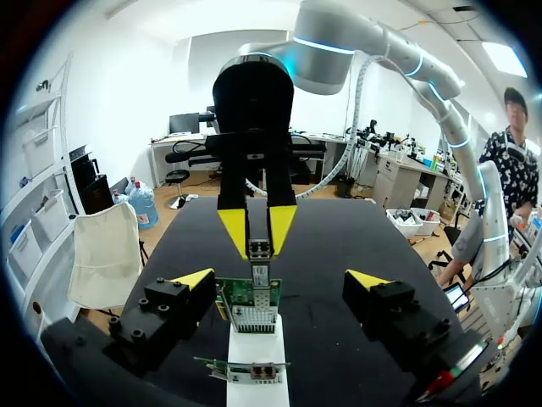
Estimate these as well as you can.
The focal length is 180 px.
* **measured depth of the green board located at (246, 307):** 6.5 inches
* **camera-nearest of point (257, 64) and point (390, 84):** point (257, 64)
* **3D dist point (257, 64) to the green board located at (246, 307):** 8.8 inches
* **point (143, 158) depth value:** 77.2 inches
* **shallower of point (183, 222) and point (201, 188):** point (183, 222)
